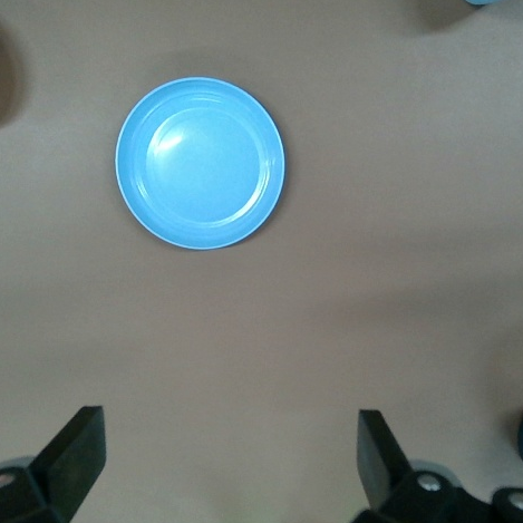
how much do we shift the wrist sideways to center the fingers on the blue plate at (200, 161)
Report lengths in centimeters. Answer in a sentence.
Measured sideways from the fingers, the position of the blue plate at (200, 161) is 6.3 centimeters left.
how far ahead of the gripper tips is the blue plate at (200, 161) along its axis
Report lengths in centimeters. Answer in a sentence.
The approach depth from the fingertips to the blue plate at (200, 161) is about 38.3 centimeters.
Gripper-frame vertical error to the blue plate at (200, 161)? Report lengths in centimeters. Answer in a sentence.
The up/down move of the end effector in its own frame that lines it up with the blue plate at (200, 161) is 14.1 centimeters up.
